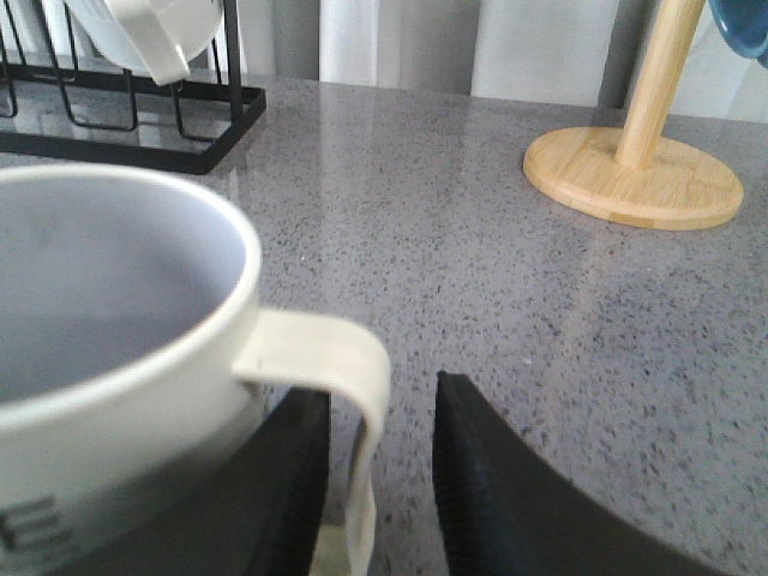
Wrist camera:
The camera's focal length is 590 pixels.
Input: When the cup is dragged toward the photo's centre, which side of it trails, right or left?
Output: left
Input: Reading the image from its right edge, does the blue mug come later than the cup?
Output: no
